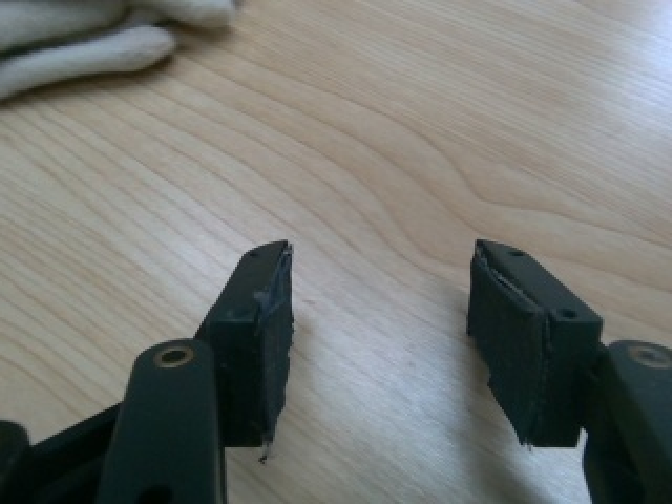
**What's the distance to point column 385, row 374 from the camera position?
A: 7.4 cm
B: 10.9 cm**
B: 10.9 cm

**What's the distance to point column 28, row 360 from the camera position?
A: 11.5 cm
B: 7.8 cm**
A: 11.5 cm

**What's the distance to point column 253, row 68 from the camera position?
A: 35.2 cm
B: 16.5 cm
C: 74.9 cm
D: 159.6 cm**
B: 16.5 cm

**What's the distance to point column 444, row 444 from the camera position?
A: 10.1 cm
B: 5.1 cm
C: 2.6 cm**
A: 10.1 cm

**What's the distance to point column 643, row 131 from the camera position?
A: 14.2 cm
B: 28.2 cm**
A: 14.2 cm

